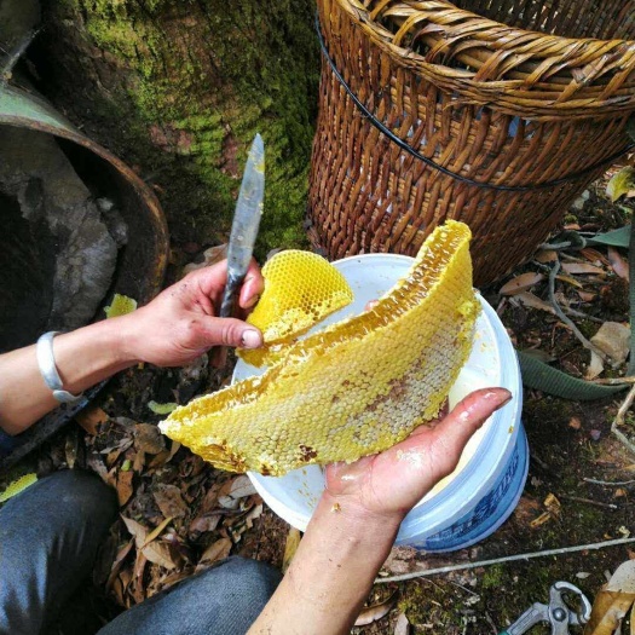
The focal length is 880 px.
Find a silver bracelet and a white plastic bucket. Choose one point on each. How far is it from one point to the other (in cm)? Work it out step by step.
Silver bracelet: pixel (52, 369), depth ≈ 92.5 cm
White plastic bucket: pixel (480, 457), depth ≈ 86.4 cm
Gap across the image ≈ 44.9 cm
Depth gap = 92.5 - 86.4 = 6.1 cm
Total distance = √(gap across the image² + depth gap²) = √(44.9² + 6.1²) = 45.3 cm
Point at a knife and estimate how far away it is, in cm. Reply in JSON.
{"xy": [244, 224], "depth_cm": 77.3}
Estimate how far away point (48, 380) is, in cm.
93.1
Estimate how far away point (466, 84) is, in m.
0.775
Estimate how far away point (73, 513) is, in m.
1.041
